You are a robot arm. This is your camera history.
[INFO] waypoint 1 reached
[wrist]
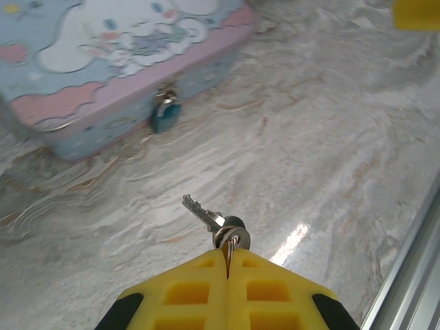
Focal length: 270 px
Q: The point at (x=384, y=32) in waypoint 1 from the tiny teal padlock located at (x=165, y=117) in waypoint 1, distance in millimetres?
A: 347
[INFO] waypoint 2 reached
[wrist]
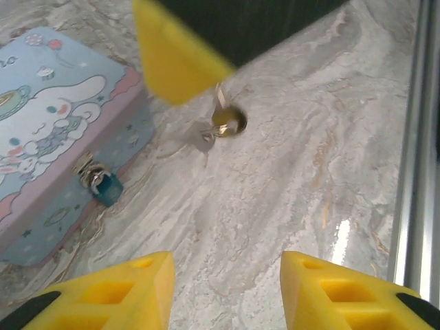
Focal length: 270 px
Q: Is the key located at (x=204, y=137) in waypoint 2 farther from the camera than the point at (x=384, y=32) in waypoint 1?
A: No.
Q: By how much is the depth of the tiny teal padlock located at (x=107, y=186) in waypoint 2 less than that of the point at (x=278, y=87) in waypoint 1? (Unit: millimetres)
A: 57
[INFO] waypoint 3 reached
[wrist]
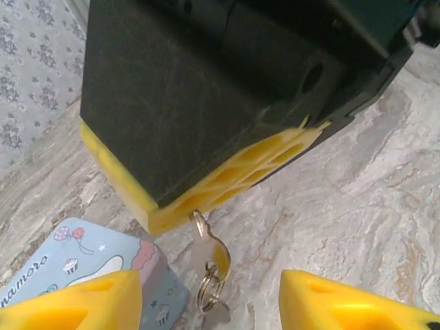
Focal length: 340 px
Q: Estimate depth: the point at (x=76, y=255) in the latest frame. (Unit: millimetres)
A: 279
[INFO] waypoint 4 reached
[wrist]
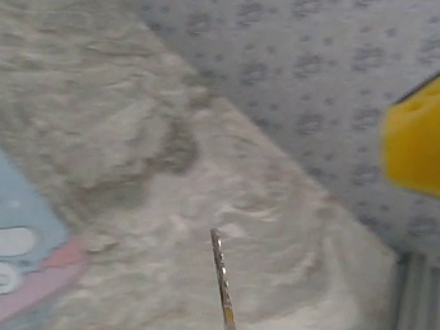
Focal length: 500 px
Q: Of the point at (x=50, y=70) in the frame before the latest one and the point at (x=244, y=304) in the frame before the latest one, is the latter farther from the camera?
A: No.
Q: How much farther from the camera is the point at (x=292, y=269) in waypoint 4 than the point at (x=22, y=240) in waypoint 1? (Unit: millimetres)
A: 365
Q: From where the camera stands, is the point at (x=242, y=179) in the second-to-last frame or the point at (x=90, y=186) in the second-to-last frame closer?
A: point at (x=242, y=179) in the second-to-last frame
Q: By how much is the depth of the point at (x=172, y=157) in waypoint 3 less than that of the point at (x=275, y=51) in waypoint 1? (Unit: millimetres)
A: 230
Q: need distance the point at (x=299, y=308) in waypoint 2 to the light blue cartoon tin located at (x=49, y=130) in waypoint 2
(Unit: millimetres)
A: 205
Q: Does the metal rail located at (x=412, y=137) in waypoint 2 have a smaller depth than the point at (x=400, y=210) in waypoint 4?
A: Yes.
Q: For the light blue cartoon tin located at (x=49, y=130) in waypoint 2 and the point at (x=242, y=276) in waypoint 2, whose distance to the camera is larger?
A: point at (x=242, y=276) in waypoint 2
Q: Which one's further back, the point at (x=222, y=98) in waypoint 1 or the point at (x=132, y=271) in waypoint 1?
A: point at (x=222, y=98) in waypoint 1
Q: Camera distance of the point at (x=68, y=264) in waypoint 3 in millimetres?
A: 275
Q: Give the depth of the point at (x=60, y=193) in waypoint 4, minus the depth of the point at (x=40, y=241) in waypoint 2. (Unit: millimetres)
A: 235
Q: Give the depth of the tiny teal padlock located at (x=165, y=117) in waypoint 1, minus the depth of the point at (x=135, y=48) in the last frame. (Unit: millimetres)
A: -490
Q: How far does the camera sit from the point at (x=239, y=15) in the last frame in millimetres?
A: 694
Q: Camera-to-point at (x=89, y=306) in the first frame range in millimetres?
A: 187
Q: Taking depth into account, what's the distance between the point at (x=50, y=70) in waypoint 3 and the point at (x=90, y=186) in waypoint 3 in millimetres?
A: 349
